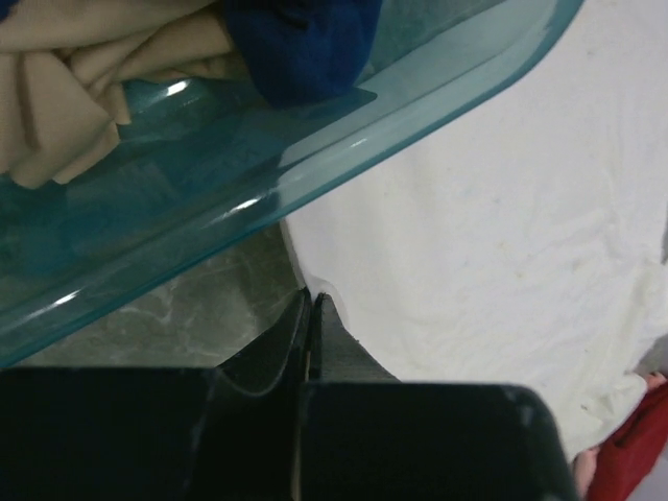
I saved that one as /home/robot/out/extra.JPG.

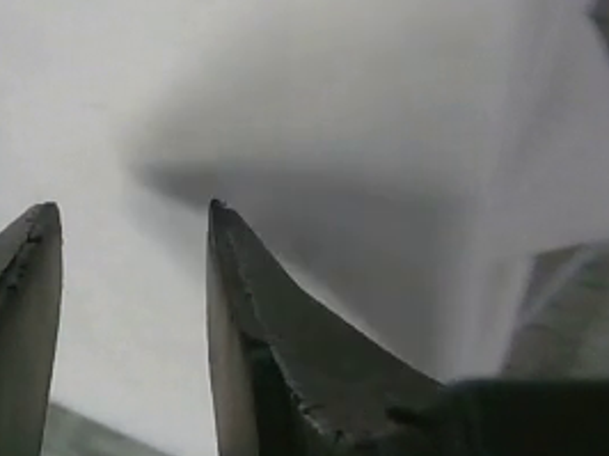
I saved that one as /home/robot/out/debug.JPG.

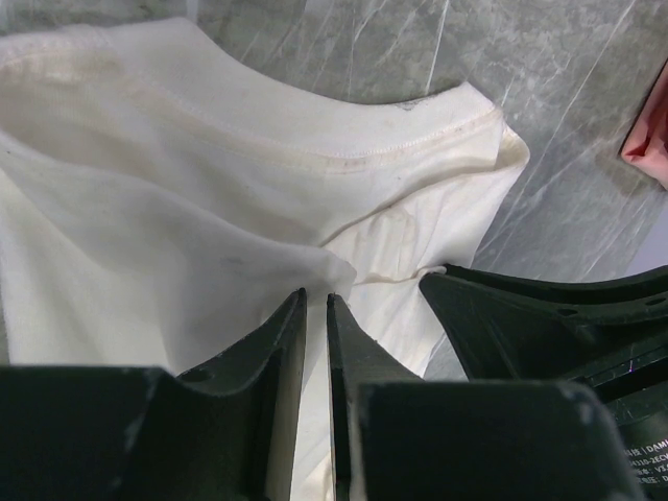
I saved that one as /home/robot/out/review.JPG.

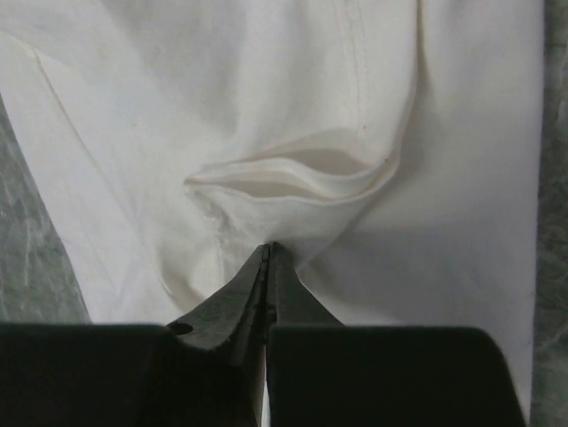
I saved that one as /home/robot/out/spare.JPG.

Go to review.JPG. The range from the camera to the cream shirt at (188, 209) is 0.135m.
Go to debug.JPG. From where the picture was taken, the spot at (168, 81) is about 0.164m away.
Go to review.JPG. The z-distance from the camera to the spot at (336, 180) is 0.169m.
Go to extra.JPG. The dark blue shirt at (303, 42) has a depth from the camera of 0.130m.
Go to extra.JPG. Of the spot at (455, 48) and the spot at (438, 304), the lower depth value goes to the spot at (455, 48).
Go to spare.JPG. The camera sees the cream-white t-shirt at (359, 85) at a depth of 0.109m.
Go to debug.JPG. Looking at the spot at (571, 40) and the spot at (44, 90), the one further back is the spot at (44, 90).
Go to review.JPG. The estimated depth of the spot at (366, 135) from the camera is 0.172m.
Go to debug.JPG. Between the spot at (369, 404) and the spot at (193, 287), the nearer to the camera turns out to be the spot at (369, 404).
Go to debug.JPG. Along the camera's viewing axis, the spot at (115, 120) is 0.176m out.
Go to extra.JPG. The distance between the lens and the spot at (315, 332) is 0.105m.
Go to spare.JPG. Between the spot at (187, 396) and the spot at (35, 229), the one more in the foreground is the spot at (187, 396).
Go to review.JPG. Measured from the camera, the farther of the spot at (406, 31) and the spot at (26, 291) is the spot at (406, 31).
